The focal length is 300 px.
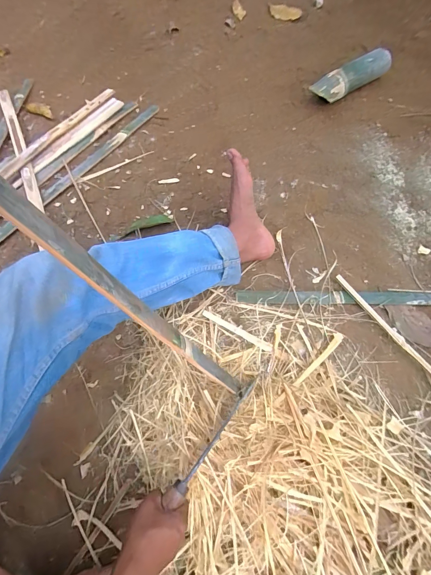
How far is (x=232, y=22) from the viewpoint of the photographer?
3.624 feet

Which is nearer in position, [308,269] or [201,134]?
[308,269]

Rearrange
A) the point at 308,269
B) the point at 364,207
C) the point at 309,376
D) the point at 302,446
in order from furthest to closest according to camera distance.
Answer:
the point at 364,207 → the point at 308,269 → the point at 309,376 → the point at 302,446

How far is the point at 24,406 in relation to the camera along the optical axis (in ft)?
1.30

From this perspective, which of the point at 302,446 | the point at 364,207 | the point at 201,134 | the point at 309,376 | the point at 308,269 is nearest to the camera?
the point at 302,446

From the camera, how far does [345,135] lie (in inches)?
34.54

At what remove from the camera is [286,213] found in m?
0.76

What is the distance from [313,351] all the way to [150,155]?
2.191ft

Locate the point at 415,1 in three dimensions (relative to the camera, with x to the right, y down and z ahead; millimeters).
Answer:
(762, -1091, 1161)

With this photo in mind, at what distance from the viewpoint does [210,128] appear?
0.90m

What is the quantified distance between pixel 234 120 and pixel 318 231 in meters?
0.45

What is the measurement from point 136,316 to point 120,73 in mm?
1039

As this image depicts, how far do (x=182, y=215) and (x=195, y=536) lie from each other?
0.64 metres

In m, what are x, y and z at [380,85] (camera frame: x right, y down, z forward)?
(0.525, -0.643, 0.968)

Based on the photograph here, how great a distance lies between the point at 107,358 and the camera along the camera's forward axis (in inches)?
24.29

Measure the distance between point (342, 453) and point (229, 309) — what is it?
326 millimetres

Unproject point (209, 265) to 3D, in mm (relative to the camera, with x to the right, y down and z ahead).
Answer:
(-11, -43, 600)

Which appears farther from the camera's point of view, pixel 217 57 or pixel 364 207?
pixel 217 57

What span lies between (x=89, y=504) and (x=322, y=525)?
1.238 feet

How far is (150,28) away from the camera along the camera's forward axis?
1131 mm

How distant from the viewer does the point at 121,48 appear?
110.2 cm

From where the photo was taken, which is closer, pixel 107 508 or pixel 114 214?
pixel 107 508

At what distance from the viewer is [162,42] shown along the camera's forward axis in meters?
1.08
